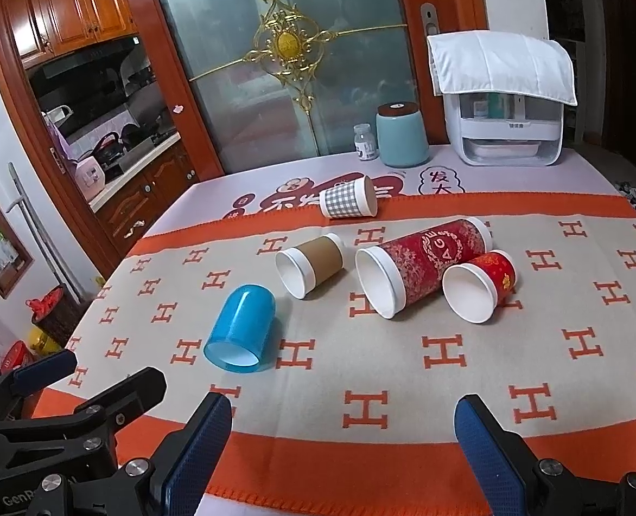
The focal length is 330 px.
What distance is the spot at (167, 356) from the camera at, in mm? 447 mm
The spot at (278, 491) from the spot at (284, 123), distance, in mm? 893 mm
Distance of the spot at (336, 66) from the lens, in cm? 77.3 cm
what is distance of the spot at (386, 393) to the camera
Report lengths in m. 0.319 m
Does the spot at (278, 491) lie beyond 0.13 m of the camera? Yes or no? Yes
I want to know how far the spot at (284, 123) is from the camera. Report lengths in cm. 90.8 cm
